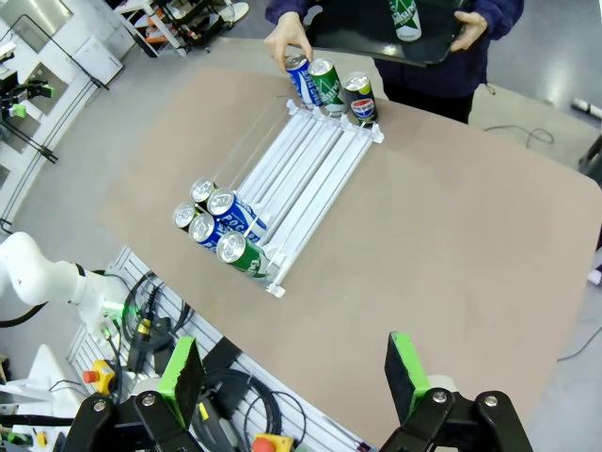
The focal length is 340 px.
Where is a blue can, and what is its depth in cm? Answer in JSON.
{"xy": [297, 65], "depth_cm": 64.5}
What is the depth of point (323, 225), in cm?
63.8
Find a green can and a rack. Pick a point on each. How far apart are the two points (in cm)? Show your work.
Green can: at (237, 250), depth ≈ 51.3 cm
Rack: at (292, 187), depth ≈ 68.7 cm
Difference across the image ≈ 14.1 cm
Depth difference = 68.7 − 51.3 = 17.4 cm
Total distance = √(difference across the image² + depth difference²) = √(14.1² + 17.4²) = 22.4 cm
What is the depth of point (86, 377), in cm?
77.3
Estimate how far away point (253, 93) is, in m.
0.858
